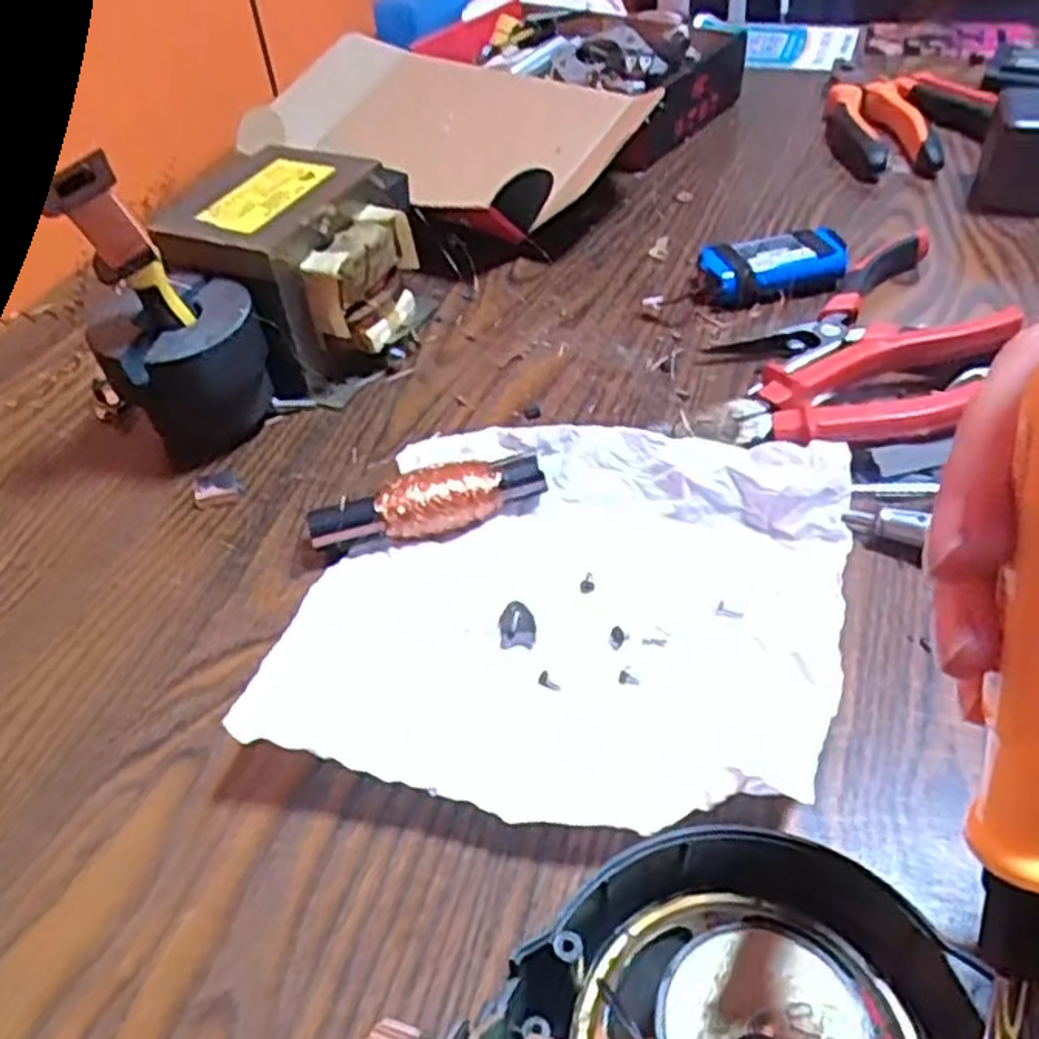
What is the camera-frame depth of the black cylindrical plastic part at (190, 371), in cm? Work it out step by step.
Edge pixels: (123, 290), (204, 463)
Real size parallel to the image plane ~ 8.3 cm
Apparent size = sqrt((204 - 123)**2 + (463 - 290)**2) = 191 px
Focal length ~ 920 px
Distance from the camera = focal length * real size / apparent size = 920 * 8.3 / 191 = 40.0 cm
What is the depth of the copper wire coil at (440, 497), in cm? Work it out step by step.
Edge pixels: (305, 527), (545, 478)
Real size parallel to the image plane ~ 9.5 cm
Apparent size = sqrt((545 - 305)**2 + (527 - 478)**2) = 245 px
Distance from the camera = focal length * real size / apparent size = 920 * 9.5 / 245 = 35.7 cm
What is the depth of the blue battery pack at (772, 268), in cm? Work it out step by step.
Edge pixels: (696, 281), (848, 256)
Real size parallel to the image plane ~ 8.0 cm
Apparent size = sqrt((848 - 696)**2 + (281 - 256)**2) = 154 px
Distance from the camera = focal length * real size / apparent size = 920 * 8.0 / 154 = 47.8 cm
